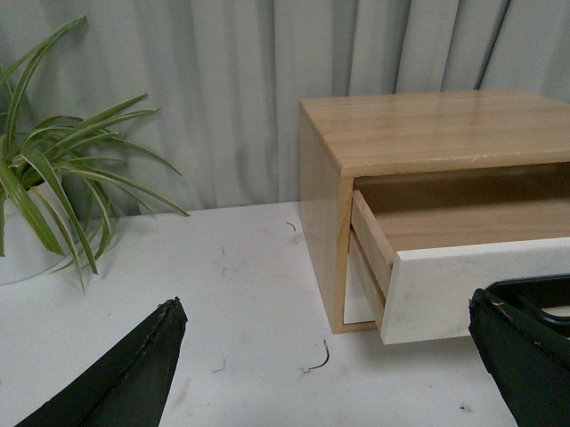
Which object has the greater depth, the white desk at (241, 294) or pixel (235, 92)?
I'd go with pixel (235, 92).
So how far away from us is pixel (89, 16) in this picture, in metres? A rough figure will do.
I'd say 0.47 m.
Let me know the depth of pixel (32, 302). In metres, please. A rough figure will do.
The camera is 0.46 m from pixel (32, 302).
